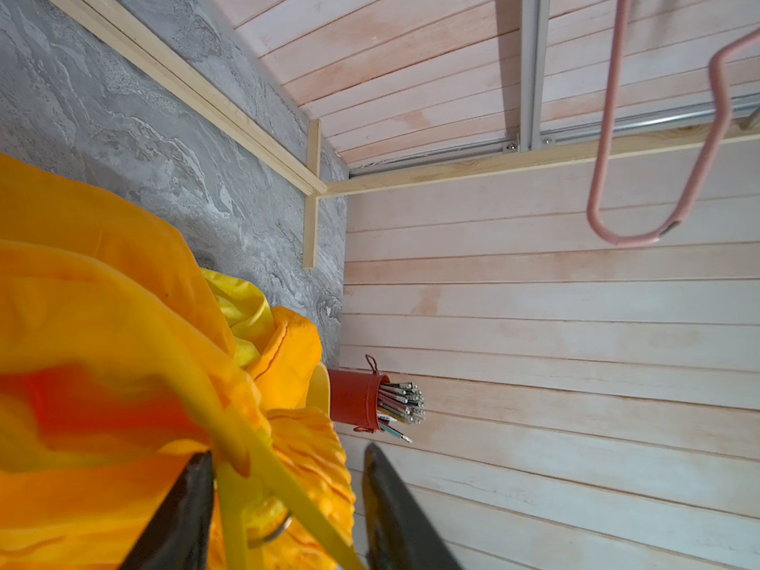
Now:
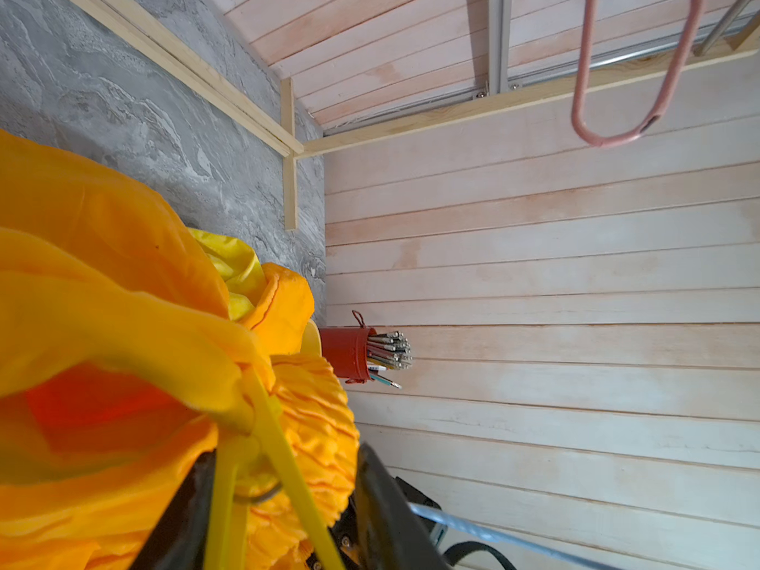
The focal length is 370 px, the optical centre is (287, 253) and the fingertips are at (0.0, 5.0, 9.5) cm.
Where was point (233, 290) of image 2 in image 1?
[240, 336]
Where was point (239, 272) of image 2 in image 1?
[248, 316]
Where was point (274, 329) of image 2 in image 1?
[279, 377]
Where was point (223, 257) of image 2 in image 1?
[233, 300]
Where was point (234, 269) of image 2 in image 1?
[243, 313]
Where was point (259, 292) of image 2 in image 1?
[266, 339]
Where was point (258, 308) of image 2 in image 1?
[264, 357]
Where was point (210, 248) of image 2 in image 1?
[221, 290]
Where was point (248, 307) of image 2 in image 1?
[253, 355]
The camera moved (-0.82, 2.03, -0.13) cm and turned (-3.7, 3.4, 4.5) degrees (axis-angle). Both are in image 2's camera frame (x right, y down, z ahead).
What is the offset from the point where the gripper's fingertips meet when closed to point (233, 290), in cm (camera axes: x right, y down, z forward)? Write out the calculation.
Same point in image 1: (240, 336)
Lens distortion: small, but non-square pixels can throw off triangulation
Depth by eye ≈ 32.6 cm
Right of the camera ≈ -4.7 cm
Down from the camera ≈ 3.1 cm
Offset = (right, down, depth) − fingertips = (-4.7, 3.1, 32.6) − (0.0, 5.0, 9.5) = (-4.7, -1.9, 23.1) cm
Between the fingers? no
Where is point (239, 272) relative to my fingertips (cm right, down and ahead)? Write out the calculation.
Same point in image 1: (248, 316)
Lens distortion: small, but non-square pixels can throw off triangulation
Depth by eye ≈ 33.6 cm
Right of the camera = (x − centre x) × depth ÷ focal length = (239 − 287) × 33.6 ÷ 370 = -4.4 cm
Down from the camera = (y − centre y) × depth ÷ focal length = (272 − 253) × 33.6 ÷ 370 = 1.7 cm
Offset = (right, down, depth) − fingertips = (-4.4, 1.7, 33.6) − (0.0, 5.0, 9.5) = (-4.4, -3.3, 24.1) cm
Between the fingers? no
